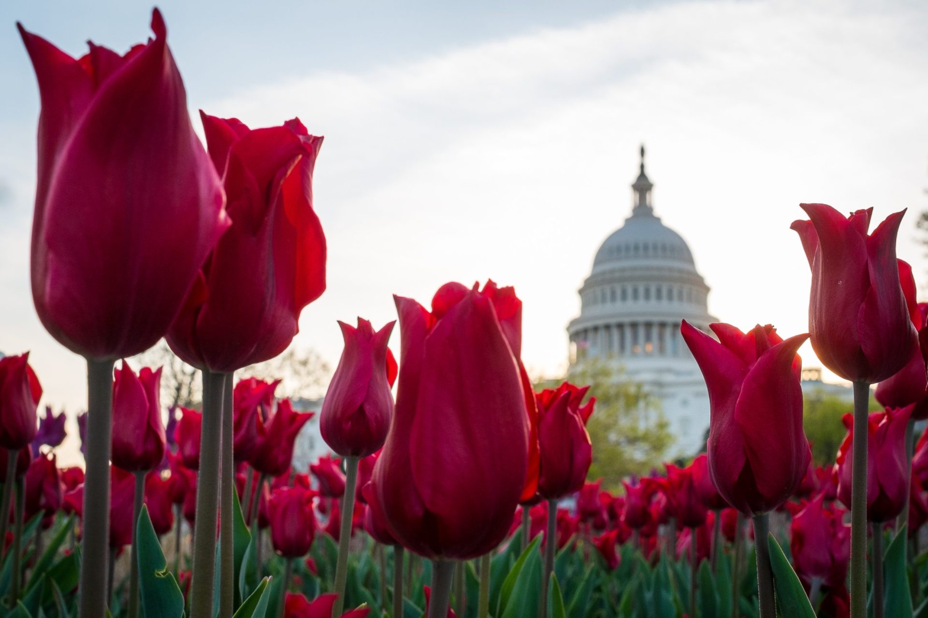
Is the spot at (258, 233) further away from the camera than the tulip stem @ (18, 537)? no
Which one's further back, the spot at (826, 328) or the tulip leaf @ (49, 553)? the tulip leaf @ (49, 553)
Please tell me the depth of the spot at (453, 502) as seen from the camera. 52.4 centimeters
What's the camera's distance to the spot at (556, 419)? 73.8 centimeters
